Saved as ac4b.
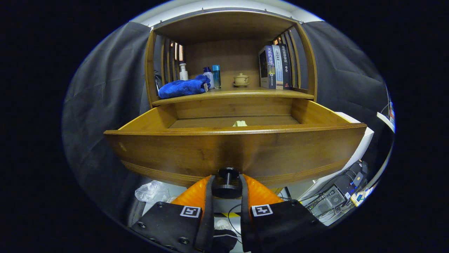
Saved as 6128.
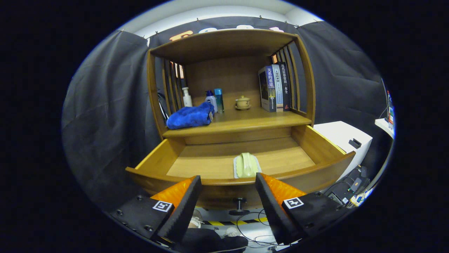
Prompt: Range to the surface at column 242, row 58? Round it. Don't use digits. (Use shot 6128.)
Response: Fifty-six centimetres

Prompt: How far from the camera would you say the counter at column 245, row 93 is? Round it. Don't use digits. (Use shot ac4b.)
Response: Thirty-one centimetres

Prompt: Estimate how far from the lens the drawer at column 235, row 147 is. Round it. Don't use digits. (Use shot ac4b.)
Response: Thirteen centimetres

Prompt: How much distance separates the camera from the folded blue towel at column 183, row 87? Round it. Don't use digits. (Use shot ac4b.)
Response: Thirty-four centimetres

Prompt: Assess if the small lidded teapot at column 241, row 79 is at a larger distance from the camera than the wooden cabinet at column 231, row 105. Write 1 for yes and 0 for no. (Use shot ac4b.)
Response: 1

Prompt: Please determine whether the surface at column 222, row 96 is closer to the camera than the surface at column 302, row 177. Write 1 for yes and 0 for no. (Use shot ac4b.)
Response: 0

